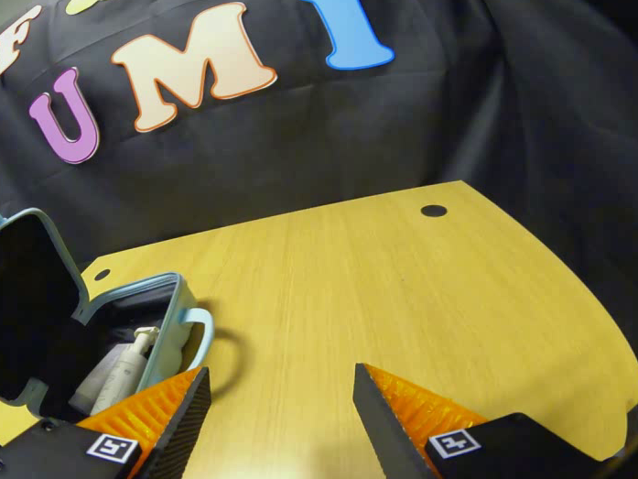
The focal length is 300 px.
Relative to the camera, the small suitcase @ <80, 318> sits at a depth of 35.7 centimeters.
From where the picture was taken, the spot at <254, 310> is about 43.7 centimeters away.
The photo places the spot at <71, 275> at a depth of 35.8 centimeters.
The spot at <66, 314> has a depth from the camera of 33.0 centimeters.
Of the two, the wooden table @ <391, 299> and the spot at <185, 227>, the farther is the spot at <185, 227>.
